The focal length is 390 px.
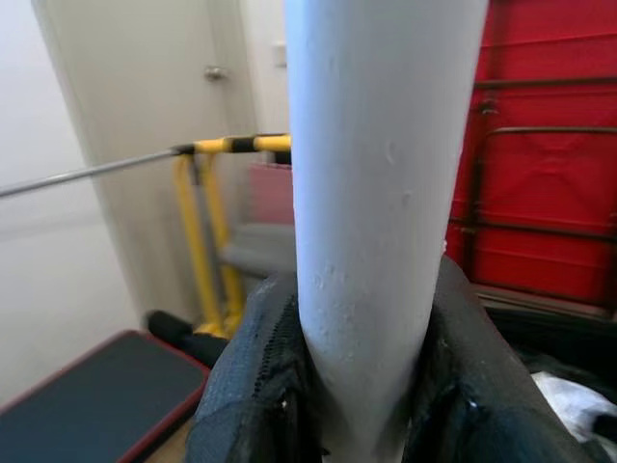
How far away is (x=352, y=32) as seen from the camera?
0.170 feet

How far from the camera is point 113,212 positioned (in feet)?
3.57

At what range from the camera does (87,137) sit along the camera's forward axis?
39.53 inches

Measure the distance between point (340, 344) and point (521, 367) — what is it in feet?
0.09

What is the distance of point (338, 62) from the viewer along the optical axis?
0.05 m

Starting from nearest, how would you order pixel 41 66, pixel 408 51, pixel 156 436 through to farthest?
pixel 408 51 < pixel 156 436 < pixel 41 66

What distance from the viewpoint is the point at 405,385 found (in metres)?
0.07

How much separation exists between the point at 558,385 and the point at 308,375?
0.96 meters

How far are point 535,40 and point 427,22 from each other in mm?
1085

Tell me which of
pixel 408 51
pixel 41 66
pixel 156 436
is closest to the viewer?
pixel 408 51

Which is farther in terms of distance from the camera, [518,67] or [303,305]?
[518,67]

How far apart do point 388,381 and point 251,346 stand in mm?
23

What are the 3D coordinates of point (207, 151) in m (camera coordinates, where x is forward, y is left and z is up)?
(1.077, 0.283, 0.208)

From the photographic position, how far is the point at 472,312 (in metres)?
0.07

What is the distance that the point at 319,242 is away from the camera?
57 millimetres

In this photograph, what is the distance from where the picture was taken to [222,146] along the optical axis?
105.8 centimetres

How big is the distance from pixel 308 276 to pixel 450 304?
27 millimetres

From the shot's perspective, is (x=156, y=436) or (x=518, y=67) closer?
(x=156, y=436)

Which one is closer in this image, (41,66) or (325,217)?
(325,217)

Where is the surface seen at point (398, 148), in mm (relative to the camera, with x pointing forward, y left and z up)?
(56, -13, 11)

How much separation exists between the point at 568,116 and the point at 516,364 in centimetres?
109.6

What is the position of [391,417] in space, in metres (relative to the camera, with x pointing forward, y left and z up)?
(0.069, -0.014, -0.034)

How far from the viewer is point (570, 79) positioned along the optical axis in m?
0.91
